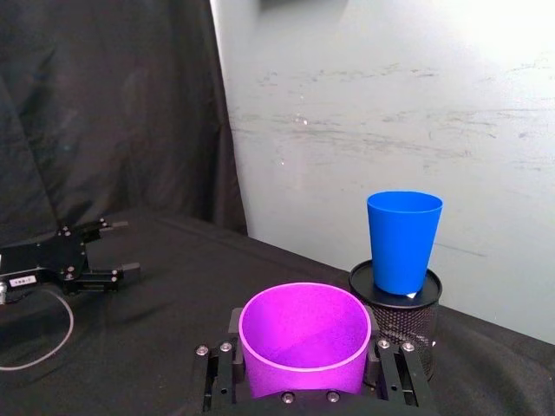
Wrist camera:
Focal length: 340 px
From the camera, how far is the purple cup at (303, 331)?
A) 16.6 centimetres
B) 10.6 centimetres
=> A) 16.6 centimetres
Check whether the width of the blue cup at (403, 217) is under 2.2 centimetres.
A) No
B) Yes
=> A) No
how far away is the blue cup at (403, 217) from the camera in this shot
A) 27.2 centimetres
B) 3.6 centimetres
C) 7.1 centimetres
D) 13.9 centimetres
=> A) 27.2 centimetres
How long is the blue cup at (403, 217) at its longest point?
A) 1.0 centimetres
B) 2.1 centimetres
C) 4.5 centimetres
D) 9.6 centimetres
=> D) 9.6 centimetres
